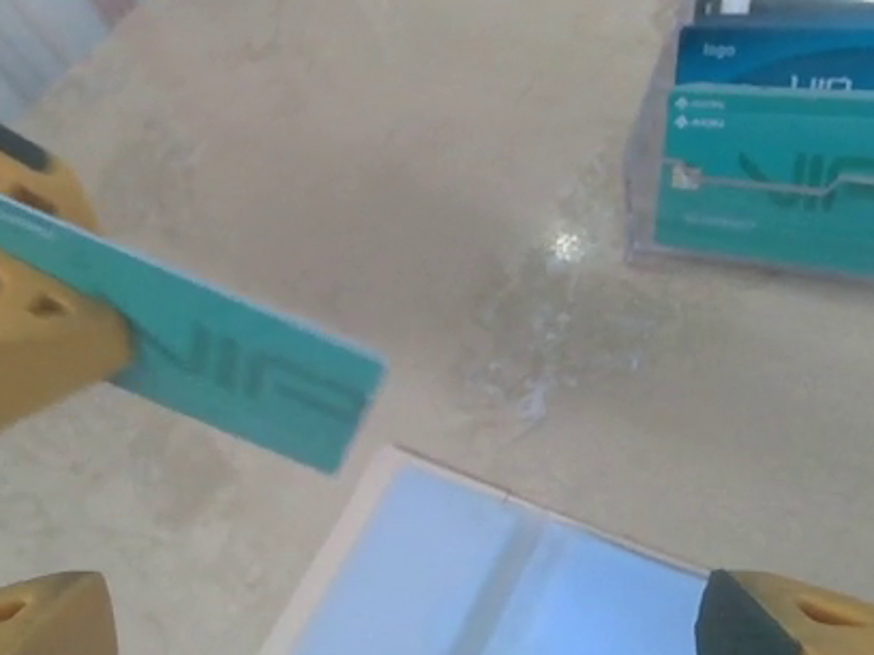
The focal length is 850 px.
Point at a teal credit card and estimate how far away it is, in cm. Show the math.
Pixel: (778, 174)
Opposite edges: (782, 261), (799, 91)
Span in the image = sqrt((799 - 782)^2 + (261 - 91)^2) = 171 px
Real span: about 6.3 cm
Distance from the camera = focal length * real span / span in the image = 850 * 6.3 / 171 = 31.3 cm
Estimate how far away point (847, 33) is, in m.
0.31
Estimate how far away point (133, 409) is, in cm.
42.2
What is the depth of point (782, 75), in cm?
31.9
